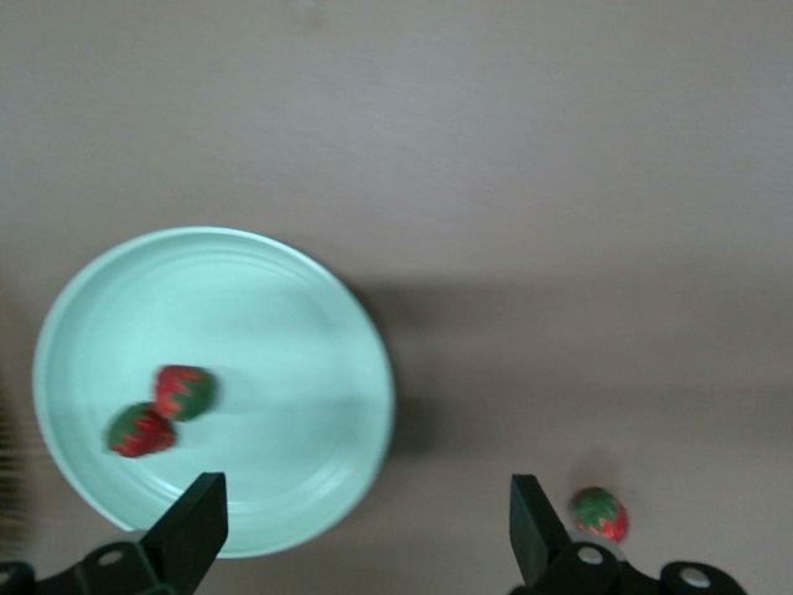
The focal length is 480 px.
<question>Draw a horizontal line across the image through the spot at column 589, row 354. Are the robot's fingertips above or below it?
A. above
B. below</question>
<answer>B</answer>
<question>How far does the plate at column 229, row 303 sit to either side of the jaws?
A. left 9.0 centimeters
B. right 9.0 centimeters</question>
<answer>A</answer>
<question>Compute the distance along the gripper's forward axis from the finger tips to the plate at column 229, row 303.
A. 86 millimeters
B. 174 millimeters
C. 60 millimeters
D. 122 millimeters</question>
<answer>D</answer>
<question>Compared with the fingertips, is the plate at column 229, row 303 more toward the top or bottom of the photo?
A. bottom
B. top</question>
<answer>B</answer>
